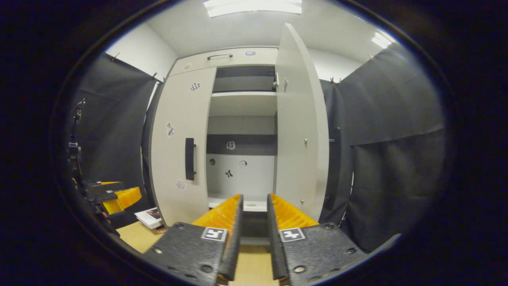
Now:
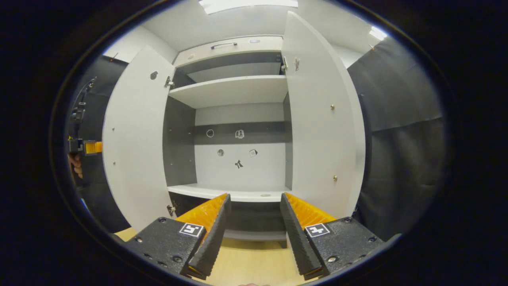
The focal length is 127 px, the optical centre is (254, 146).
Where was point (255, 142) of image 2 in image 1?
[245, 154]
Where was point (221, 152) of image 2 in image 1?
[212, 161]
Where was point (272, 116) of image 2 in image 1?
[263, 129]
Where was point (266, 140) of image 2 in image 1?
[256, 152]
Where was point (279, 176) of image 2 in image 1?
[267, 187]
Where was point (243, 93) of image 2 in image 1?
[235, 106]
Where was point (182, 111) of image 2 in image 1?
hidden
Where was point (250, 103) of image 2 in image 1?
[242, 115]
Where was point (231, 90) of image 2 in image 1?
[223, 104]
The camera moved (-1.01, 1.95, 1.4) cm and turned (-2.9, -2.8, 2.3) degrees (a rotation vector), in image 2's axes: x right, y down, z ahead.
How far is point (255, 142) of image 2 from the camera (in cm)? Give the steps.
Match in image 1: (245, 154)
Lens distortion: small
With the camera's turn undone = (245, 154) rotated by (2.9, 2.8, -2.3) degrees = (251, 148)
Parallax in y = 148 - 142 = 6 px, too small to triangulate
Depth by eye ~ 35.6 cm
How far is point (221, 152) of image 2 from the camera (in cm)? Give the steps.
Match in image 1: (212, 161)
Lens distortion: small
With the camera's turn undone = (212, 161) rotated by (2.9, 2.8, -2.3) degrees = (219, 156)
Parallax in y = 156 - 152 = 4 px, too small to triangulate
Depth by eye ~ 37.2 cm
